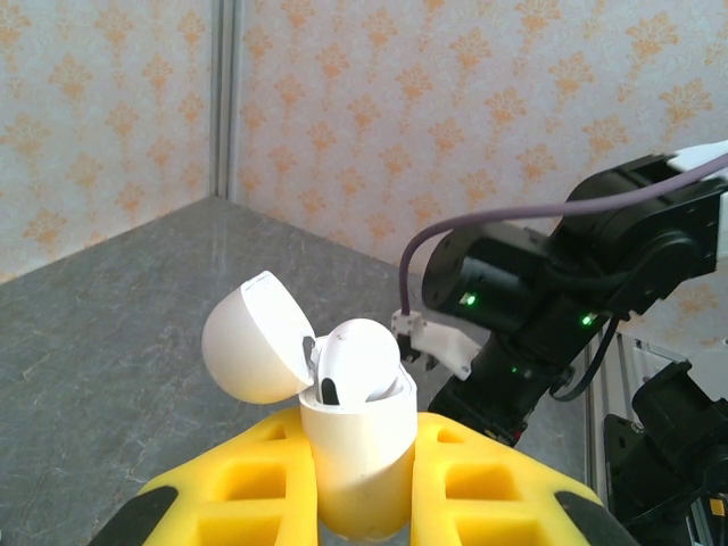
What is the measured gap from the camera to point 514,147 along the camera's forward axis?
26.13 inches

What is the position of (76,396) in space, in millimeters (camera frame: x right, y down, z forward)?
(-275, 120, 433)

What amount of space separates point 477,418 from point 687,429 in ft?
0.653

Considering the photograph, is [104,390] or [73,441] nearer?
[73,441]

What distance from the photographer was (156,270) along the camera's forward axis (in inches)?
24.70

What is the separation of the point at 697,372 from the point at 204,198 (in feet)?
2.556

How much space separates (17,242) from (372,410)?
675 mm

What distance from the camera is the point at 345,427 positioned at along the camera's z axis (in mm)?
71

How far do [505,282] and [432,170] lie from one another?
0.479m

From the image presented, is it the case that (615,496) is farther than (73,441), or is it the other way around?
(615,496)

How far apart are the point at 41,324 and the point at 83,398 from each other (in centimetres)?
13.1

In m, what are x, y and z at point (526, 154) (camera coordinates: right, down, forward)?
(0.249, -0.178, 0.661)

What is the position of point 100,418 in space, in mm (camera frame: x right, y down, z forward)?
(-243, 136, 418)

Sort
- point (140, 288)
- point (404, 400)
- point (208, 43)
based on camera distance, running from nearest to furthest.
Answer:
point (404, 400) < point (140, 288) < point (208, 43)

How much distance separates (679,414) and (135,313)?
1.899ft

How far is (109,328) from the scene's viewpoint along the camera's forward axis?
0.518 metres

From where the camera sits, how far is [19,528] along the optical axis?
0.330 meters

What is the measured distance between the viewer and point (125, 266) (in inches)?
24.49

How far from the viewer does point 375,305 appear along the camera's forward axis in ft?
2.156

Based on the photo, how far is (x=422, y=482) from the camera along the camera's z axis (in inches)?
2.54

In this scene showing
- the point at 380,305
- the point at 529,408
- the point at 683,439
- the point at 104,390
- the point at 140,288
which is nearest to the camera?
the point at 529,408

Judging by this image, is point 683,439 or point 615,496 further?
point 615,496

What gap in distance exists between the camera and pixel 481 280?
27.8 centimetres
